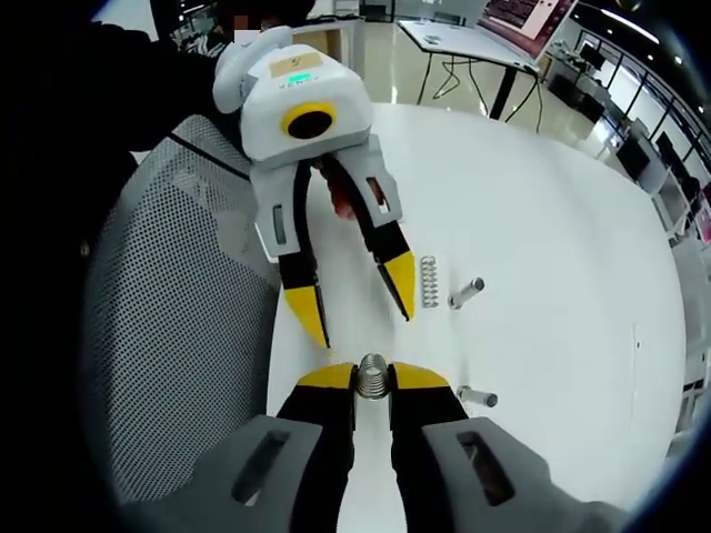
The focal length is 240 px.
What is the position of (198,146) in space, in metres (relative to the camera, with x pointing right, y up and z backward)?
(-0.149, 0.105, -0.153)

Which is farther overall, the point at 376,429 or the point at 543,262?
the point at 543,262

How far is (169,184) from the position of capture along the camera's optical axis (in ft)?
0.443

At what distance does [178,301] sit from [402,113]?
0.443 metres

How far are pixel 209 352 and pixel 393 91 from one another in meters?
2.287

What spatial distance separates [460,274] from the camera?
23.9 cm

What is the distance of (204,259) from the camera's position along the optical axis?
175 millimetres

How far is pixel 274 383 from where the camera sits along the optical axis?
0.195 m

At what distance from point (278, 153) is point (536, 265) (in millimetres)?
302

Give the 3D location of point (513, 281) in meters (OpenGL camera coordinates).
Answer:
(0.174, -0.021, -0.234)

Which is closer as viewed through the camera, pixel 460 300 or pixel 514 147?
pixel 460 300

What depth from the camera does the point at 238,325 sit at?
0.675ft

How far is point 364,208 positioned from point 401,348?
5.28 inches

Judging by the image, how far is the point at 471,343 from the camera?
8.19 inches

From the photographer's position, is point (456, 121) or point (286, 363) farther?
point (456, 121)

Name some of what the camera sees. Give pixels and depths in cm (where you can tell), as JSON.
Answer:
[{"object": "grey mesh chair", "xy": [168, 312]}, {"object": "loose spring", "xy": [430, 279], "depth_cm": 23.7}]

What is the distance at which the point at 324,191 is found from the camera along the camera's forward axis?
0.290 meters

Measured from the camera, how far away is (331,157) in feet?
0.463
